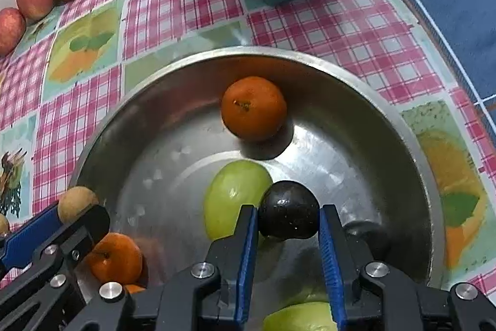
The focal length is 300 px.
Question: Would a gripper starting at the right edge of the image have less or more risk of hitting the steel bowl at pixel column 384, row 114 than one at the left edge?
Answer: More

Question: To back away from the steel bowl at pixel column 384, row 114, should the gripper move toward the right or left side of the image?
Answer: Left

